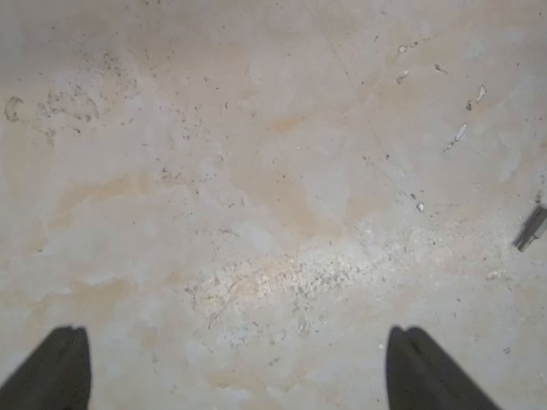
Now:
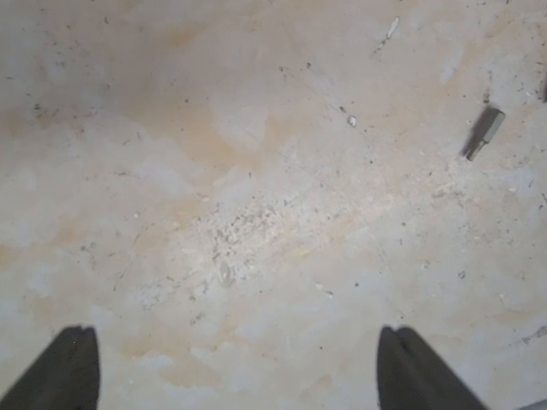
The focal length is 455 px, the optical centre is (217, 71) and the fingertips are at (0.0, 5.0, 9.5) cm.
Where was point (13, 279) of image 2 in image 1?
[128, 309]
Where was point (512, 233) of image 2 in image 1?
out of view
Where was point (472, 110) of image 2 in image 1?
[525, 207]
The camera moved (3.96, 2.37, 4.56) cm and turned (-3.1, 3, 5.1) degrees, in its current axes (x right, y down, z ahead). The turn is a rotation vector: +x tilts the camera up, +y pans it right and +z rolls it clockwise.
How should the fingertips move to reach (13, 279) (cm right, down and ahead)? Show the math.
Match in image 1: (128, 309)
Lens distortion: small
With the camera's turn undone = (128, 309) rotated by (3.1, -3, -5.1) degrees = (126, 289)
Shift in x = 126 - 13 = 113 px
Pixels from centre = 126 - 217 = -91 px
Depth = (focal length * move right - pixels from centre * move ahead) / shift = (455 * 3.96 - (-91) * 4.56) / 113 = (1801.8 - (-414.96)) / 113 = 2216.76 / 113 = 19.6 cm
Right of the camera ≈ -8.8 cm
Down from the camera ≈ 8.3 cm
Offset = (right, down, depth) - fingertips = (-8.8, 8.3, 19.6) - (0.0, 5.0, 9.5) = (-8.8, 3.3, 10.1) cm
Between the fingers? no
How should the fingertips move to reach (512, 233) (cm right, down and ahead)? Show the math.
Match in image 1: out of view, so can't triangulate
Depth ≈ 21.4 cm
Right of the camera ≈ 13.8 cm
Down from the camera ≈ 7.1 cm
Offset = (right, down, depth) - fingertips = (13.8, 7.1, 21.4) - (0.0, 5.0, 9.5) = (13.8, 2.1, 11.9) cm
Between the fingers? no
